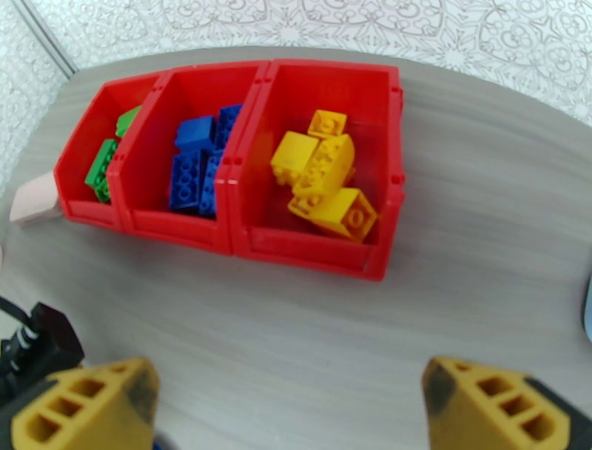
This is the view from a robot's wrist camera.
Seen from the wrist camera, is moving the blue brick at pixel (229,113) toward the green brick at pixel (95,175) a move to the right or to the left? Left
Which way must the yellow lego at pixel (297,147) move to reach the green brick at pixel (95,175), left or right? Left
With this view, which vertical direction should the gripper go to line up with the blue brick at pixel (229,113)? Up
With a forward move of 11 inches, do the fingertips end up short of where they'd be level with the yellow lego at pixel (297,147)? No
